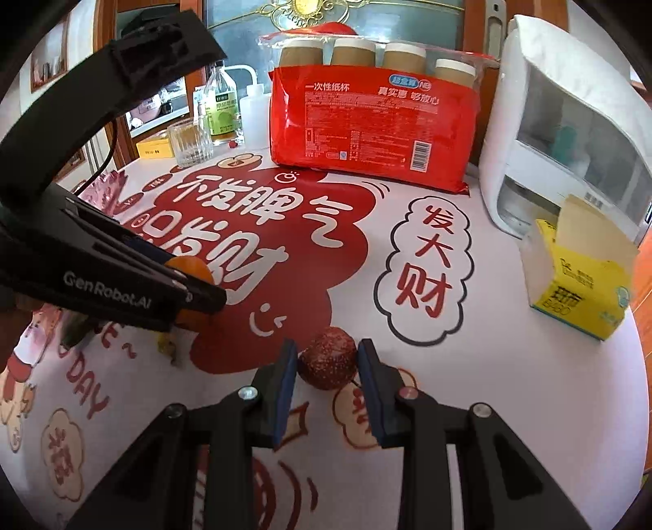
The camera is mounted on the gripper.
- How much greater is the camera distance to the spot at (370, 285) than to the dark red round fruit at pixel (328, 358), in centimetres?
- 8 centimetres
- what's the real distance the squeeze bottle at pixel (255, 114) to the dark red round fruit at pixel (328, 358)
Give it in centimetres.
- 44 centimetres
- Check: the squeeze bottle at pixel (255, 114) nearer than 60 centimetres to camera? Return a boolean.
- true
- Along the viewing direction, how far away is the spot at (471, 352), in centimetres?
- 15 centimetres
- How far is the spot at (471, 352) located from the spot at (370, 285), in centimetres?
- 9 centimetres
